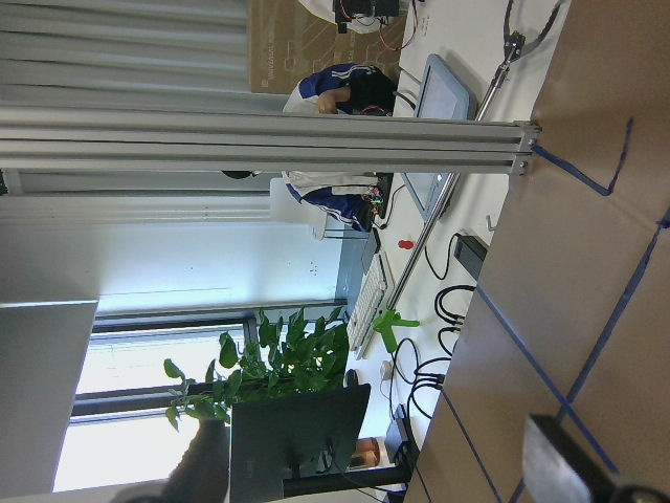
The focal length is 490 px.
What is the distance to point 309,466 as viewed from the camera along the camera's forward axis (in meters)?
1.232

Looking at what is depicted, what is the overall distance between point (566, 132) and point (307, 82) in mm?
1184

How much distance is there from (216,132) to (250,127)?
37 mm

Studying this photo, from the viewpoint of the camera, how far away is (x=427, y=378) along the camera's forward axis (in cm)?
99.5

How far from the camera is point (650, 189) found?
1.524 ft

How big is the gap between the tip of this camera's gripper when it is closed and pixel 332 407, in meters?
0.999

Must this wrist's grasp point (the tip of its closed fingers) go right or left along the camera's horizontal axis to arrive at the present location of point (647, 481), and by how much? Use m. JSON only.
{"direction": "right", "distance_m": 0.295}

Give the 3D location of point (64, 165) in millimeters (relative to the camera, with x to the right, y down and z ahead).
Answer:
(-278, -88, 496)

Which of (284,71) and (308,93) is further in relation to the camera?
(284,71)

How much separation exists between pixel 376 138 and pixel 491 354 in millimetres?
388

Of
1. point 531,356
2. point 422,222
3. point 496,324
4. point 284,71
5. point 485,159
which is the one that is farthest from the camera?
point 284,71

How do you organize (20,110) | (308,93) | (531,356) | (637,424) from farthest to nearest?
1. (308,93)
2. (531,356)
3. (637,424)
4. (20,110)

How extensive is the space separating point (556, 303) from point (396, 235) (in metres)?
0.703

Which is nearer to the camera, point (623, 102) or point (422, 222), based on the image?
point (623, 102)

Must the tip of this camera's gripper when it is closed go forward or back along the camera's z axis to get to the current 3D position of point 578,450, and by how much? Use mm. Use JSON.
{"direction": "back", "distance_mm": 38}

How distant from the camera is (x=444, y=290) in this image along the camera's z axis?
0.877m

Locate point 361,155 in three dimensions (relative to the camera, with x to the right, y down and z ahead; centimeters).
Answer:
(2.8, -11.2, 56.7)

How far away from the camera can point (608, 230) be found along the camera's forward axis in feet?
1.690

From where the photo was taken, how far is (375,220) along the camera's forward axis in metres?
1.426

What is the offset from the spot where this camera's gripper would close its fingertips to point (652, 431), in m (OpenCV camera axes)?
(0.295, 0.117, 0.310)

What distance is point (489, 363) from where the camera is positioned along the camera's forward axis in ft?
2.459

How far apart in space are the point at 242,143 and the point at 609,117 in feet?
1.277

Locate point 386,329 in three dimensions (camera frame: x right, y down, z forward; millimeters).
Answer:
(117, 185, 1152)

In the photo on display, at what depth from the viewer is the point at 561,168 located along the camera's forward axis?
581 millimetres

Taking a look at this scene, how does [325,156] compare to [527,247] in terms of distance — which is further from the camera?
[527,247]

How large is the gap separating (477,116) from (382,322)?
0.516 meters

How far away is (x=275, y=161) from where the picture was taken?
0.548 metres
